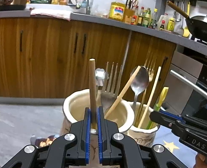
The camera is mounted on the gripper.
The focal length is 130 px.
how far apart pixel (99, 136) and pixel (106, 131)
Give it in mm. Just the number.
7
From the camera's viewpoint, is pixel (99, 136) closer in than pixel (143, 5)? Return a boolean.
true
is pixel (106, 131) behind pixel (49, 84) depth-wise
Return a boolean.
false
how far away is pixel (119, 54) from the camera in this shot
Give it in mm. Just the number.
1065
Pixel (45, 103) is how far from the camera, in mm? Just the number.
1056
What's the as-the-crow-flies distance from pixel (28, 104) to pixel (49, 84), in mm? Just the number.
288
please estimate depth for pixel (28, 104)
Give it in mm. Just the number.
998
